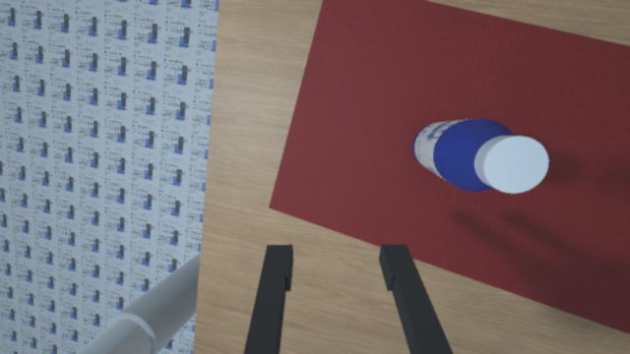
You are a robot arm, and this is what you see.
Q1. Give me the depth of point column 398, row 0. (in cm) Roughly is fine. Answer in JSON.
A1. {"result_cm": 28}

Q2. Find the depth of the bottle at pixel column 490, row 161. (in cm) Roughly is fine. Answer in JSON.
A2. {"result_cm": 14}

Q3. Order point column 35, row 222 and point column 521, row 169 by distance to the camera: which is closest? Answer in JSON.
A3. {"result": "point column 521, row 169"}

